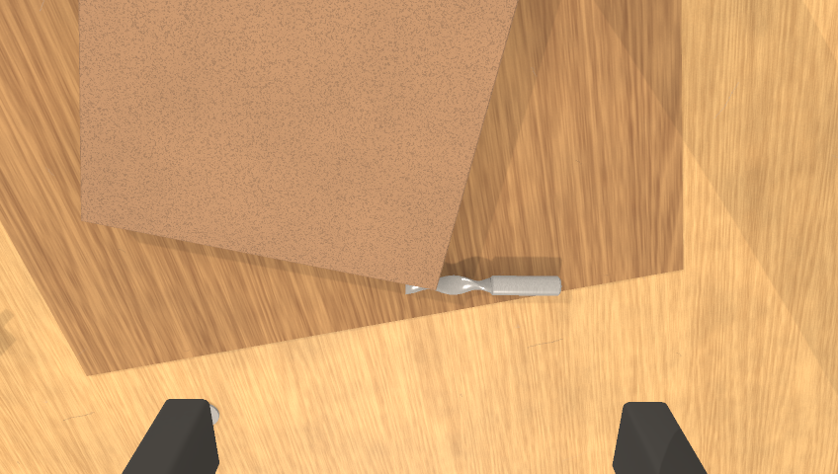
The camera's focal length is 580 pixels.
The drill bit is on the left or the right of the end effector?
right
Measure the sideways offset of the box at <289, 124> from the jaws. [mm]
left 70 mm
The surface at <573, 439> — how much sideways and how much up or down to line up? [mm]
right 120 mm, down 258 mm
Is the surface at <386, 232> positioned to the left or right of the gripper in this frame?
left
